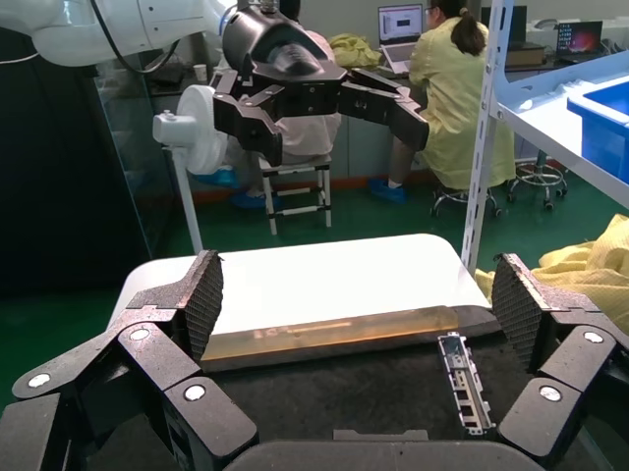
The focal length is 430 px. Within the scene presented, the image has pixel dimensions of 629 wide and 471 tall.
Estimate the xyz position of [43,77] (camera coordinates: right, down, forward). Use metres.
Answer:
(-0.915, -0.537, 1.490)

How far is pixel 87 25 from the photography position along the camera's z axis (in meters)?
0.51

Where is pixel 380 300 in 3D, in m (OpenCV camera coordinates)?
(0.102, 0.100, 0.650)

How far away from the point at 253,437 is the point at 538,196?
2.99 meters

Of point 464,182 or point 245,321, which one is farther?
point 464,182

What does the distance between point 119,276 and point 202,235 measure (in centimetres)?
56.5

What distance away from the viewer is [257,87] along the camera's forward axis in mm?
330

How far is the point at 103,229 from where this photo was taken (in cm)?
183.8

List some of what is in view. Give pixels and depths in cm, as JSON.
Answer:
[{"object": "laptop", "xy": [400, 22], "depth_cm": 249.6}]

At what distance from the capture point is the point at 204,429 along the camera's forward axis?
7.4 cm

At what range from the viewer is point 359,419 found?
0.47m

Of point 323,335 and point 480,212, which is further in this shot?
point 480,212

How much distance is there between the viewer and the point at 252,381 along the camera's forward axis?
0.52 meters

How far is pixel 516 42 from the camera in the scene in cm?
268.7

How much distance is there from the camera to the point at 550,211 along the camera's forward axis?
251.7cm

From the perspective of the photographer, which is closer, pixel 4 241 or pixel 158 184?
pixel 4 241

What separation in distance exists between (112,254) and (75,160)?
0.45m

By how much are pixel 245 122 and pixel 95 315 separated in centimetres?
193.3
